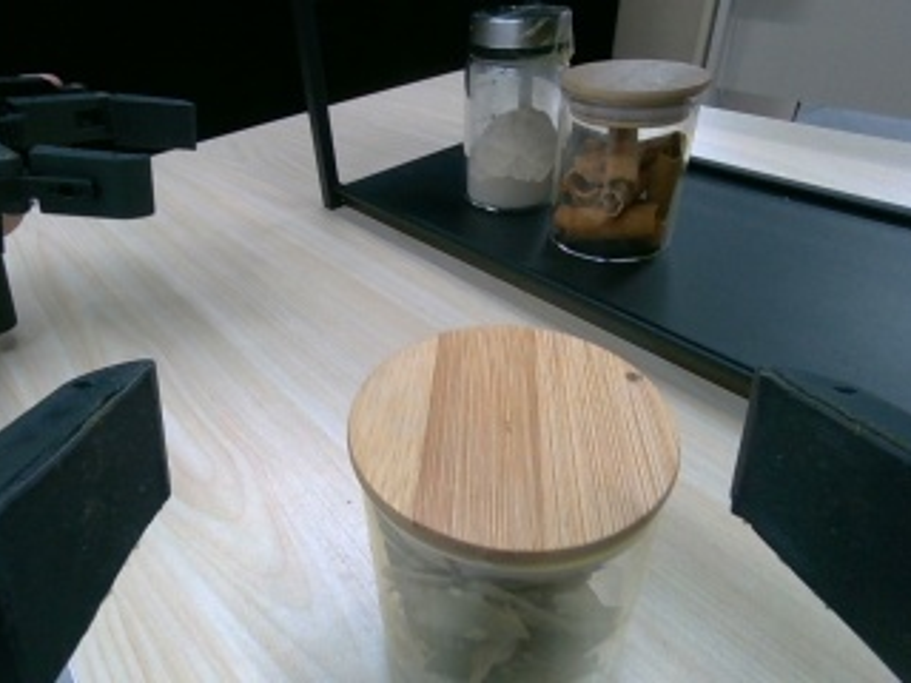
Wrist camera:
- the wooden lid located at 513,439, width
- 68 millimetres or so.
- What distance separates the wooden lid located at 513,439 from the camera?
- Roughly 133 millimetres.
